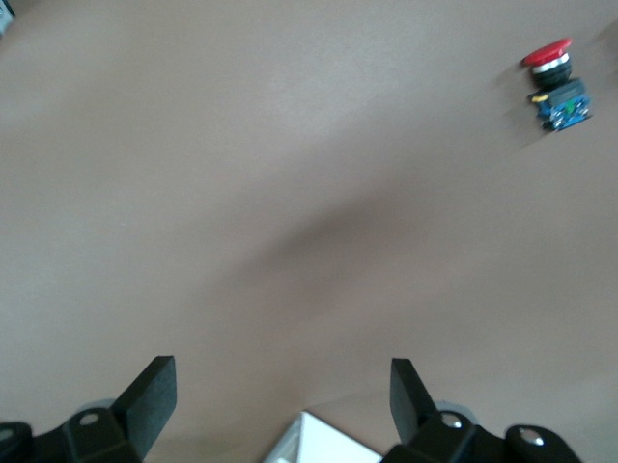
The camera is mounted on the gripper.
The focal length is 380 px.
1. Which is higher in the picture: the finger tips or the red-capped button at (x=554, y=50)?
the red-capped button at (x=554, y=50)
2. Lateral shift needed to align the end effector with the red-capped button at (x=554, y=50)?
right by 9.3 in
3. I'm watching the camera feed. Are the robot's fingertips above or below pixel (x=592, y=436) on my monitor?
above
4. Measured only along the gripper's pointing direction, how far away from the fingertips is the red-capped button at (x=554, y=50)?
7.8 in
